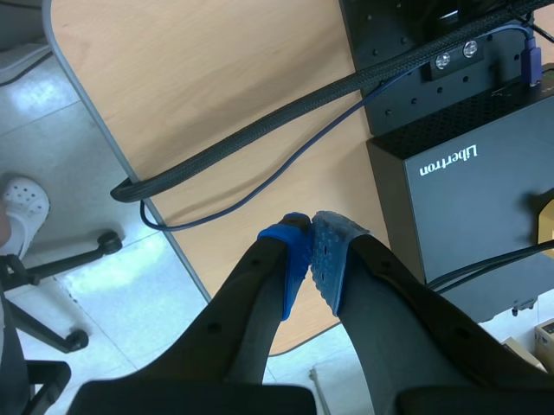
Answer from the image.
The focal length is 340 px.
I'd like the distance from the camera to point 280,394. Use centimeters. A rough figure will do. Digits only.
5
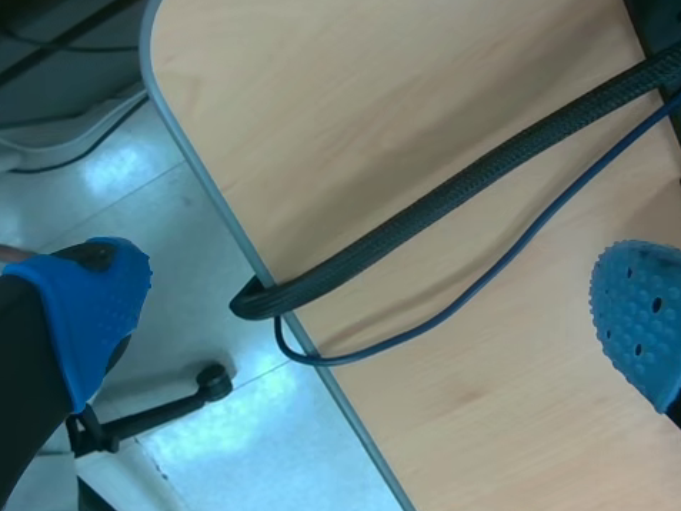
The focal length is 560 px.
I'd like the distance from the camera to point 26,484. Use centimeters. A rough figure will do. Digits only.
61
